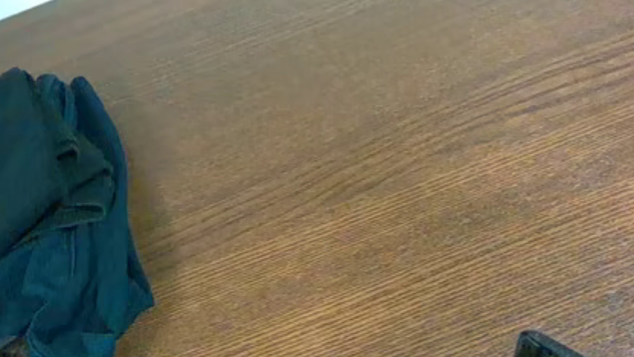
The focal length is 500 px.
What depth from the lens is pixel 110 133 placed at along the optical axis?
0.321m

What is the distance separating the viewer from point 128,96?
38.0cm

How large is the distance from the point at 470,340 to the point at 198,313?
12.8 cm

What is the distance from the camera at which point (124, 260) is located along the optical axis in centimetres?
24.2

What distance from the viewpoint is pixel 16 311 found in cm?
22.4

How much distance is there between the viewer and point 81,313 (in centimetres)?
22.0

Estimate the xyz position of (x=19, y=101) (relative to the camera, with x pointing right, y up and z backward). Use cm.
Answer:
(-18.6, 4.8, -29.3)

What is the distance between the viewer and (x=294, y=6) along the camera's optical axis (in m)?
0.421

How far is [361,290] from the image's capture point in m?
0.239

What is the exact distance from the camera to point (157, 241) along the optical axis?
27.9 centimetres

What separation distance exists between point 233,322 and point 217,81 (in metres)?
0.198

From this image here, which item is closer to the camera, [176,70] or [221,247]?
[221,247]

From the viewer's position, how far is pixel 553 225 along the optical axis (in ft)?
0.805

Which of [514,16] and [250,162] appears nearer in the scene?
[250,162]

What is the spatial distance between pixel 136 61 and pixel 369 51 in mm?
199

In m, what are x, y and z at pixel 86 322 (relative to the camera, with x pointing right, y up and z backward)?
(-0.106, -0.066, -0.217)

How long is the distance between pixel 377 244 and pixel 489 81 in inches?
5.37

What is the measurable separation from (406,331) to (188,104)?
0.227 metres

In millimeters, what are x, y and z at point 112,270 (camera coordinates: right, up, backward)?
(-102, -46, -237)

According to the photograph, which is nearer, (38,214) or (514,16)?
(38,214)

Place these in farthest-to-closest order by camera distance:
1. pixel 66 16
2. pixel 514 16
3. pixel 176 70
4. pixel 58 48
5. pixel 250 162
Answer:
pixel 66 16
pixel 58 48
pixel 176 70
pixel 514 16
pixel 250 162

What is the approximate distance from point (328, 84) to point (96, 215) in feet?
0.569

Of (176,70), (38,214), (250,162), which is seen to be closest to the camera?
(38,214)
